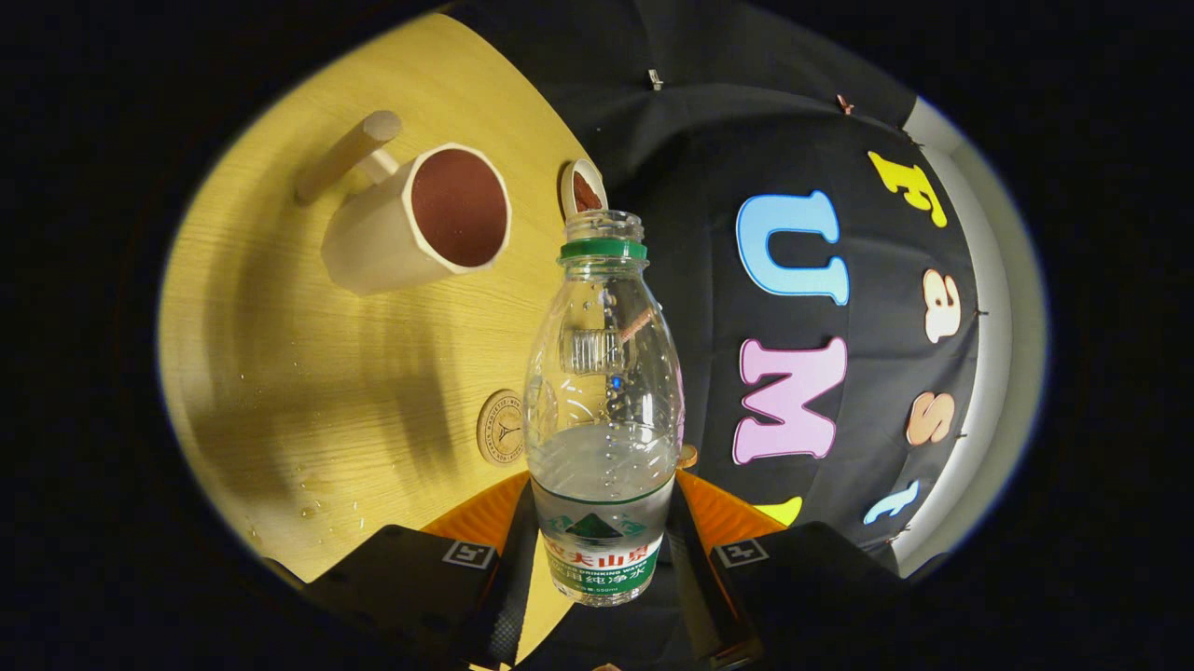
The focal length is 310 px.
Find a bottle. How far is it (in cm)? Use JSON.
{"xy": [603, 408], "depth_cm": 9.6}
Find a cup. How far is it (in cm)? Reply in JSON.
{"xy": [412, 248], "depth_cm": 11.5}
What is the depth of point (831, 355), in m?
0.575
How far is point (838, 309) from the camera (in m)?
0.564
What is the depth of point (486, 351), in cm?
33.5
